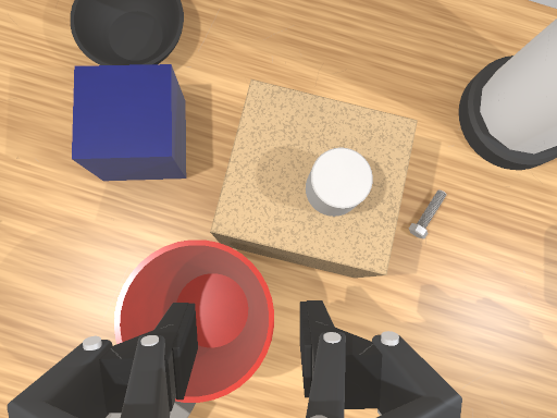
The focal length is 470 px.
How far is the cup seen at (219, 310) away from the bowl seen at (126, 29)? (in cm)
23.4

depth from camera for the block seen at (128, 122)
(in cm)
30.5

Camera-to-bowl seen at (126, 29) range? (in cm)
37.8

Find the depth of the bolt seen at (428, 216). (in cm)
35.8

